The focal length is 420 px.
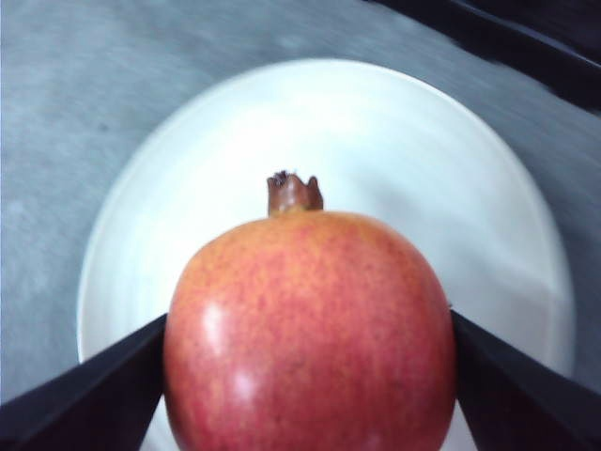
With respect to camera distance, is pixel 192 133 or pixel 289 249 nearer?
pixel 289 249

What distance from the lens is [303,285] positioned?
0.284 feet

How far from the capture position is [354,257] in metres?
0.09

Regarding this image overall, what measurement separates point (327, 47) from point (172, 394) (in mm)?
197

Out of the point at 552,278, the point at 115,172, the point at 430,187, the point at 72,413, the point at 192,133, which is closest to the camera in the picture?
the point at 72,413

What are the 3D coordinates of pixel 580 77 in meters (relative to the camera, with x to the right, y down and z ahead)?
(0.113, -0.061, 0.177)

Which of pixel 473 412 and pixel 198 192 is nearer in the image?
pixel 473 412

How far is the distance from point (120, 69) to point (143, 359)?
0.23 metres

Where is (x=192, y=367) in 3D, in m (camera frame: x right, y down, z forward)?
(-0.024, 0.029, 0.086)

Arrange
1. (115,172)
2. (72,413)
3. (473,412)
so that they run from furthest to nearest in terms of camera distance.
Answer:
1. (115,172)
2. (473,412)
3. (72,413)

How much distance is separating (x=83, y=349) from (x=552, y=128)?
0.23 metres

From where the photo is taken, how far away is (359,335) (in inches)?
3.26

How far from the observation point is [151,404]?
106 mm

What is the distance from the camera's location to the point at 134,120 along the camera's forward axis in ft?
0.83

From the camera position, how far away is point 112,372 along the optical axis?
89 millimetres

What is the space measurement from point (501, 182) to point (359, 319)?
12.4 centimetres

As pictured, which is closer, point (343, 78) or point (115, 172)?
point (343, 78)

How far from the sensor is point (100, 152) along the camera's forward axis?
0.25 m

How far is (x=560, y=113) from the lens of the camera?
189 millimetres

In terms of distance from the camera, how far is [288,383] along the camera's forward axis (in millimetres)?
79

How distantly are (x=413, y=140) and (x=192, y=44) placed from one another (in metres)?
0.15

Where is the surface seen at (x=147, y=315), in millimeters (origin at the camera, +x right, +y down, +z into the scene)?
(-78, 44, 207)

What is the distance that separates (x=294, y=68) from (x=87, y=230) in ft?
0.48
